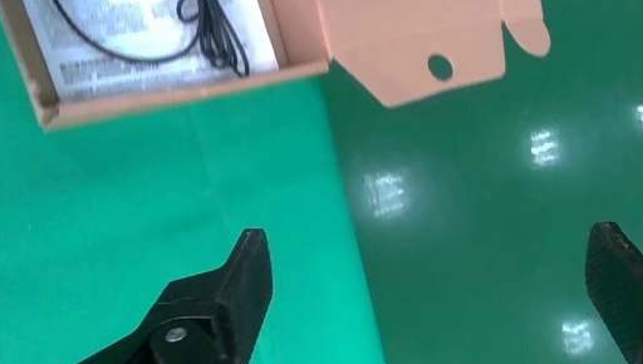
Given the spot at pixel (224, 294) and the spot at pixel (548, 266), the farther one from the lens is the spot at pixel (548, 266).
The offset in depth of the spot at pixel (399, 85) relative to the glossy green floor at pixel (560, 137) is -13.8 cm.
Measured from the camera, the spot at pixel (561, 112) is 57.4 cm away.
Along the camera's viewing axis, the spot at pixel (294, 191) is 43.7 cm out.
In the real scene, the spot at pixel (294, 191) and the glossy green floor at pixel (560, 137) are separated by 32.0 cm, point to point.
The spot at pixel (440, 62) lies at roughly 45.7 cm from the camera.
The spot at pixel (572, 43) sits 56.8 cm from the camera.
